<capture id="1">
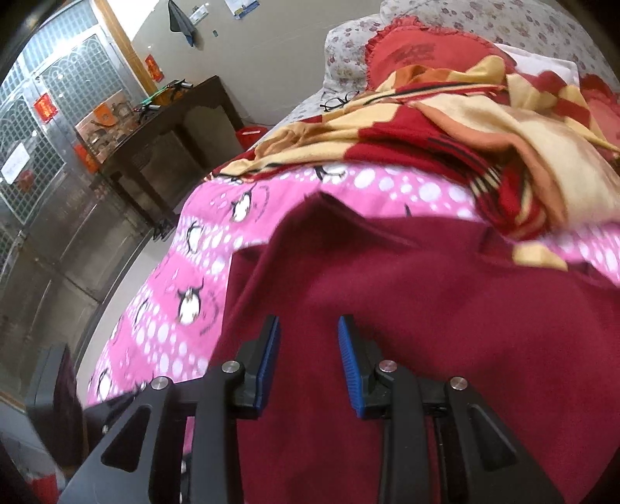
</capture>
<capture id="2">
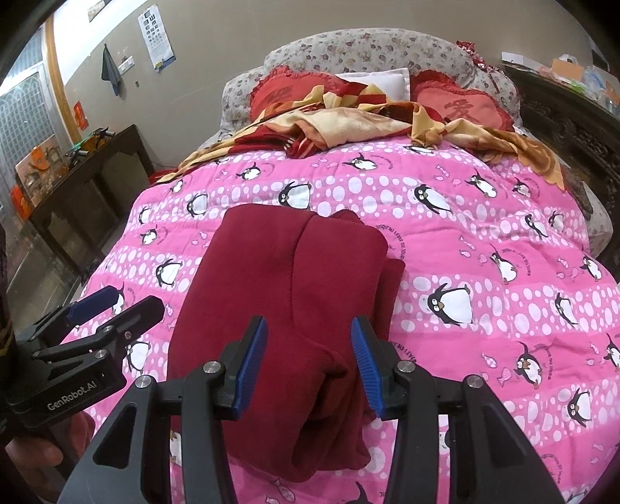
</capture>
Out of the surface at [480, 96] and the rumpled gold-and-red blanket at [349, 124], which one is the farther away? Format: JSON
{"result": "surface at [480, 96]"}
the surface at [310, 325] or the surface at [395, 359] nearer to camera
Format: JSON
{"result": "surface at [395, 359]"}
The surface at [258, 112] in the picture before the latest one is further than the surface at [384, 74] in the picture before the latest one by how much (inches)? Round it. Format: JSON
{"result_in": 35}
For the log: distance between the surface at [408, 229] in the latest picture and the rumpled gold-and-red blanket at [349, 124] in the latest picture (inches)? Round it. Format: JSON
{"result_in": 9}
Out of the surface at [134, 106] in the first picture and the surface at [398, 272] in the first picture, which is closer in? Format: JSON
{"result": "surface at [398, 272] in the first picture"}
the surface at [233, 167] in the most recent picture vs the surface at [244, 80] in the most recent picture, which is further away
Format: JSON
{"result": "surface at [244, 80] in the most recent picture"}
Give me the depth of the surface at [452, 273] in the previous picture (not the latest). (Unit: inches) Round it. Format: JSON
{"result_in": 5}
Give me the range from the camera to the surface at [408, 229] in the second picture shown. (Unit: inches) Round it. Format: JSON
{"result_in": 10}
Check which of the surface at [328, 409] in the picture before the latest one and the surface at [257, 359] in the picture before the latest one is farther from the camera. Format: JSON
{"result": "surface at [328, 409] in the picture before the latest one"}
